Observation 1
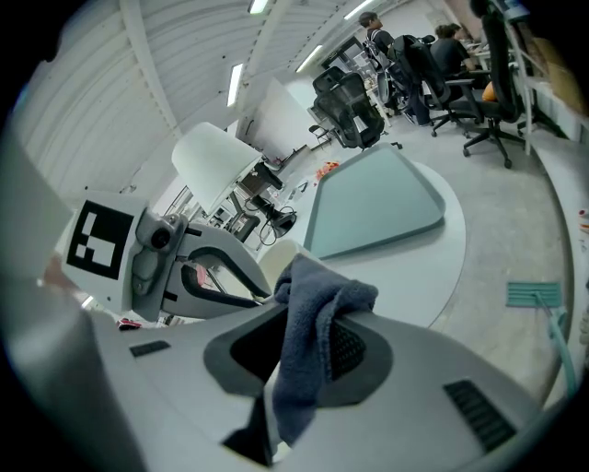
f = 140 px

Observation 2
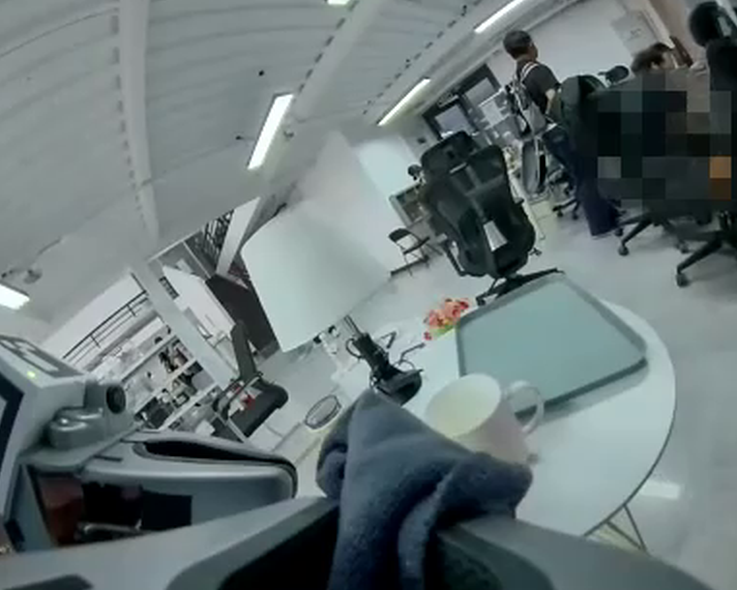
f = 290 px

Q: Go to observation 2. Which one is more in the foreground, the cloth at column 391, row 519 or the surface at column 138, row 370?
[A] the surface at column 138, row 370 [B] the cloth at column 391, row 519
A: [B] the cloth at column 391, row 519
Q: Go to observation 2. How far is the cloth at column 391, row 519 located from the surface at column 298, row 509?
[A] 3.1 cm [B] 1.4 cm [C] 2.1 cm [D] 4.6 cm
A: [A] 3.1 cm
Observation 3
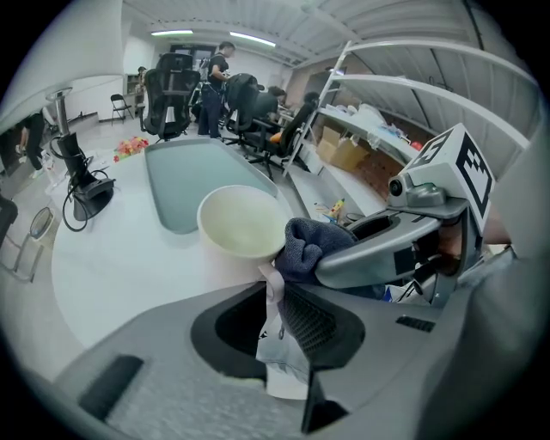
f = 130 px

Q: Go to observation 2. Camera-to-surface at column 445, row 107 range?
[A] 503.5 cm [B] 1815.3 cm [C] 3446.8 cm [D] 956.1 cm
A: [A] 503.5 cm
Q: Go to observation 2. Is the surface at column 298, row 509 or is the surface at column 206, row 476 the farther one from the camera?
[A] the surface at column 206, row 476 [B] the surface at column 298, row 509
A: [A] the surface at column 206, row 476
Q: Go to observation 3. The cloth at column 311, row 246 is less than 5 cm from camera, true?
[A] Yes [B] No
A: [B] No
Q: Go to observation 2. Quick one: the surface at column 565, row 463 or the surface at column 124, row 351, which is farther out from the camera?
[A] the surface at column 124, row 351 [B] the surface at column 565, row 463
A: [A] the surface at column 124, row 351
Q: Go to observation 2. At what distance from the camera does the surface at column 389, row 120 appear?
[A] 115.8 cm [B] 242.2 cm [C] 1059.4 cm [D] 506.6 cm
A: [D] 506.6 cm
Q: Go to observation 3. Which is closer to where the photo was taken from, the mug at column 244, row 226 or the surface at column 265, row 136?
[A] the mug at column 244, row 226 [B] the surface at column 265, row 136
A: [A] the mug at column 244, row 226
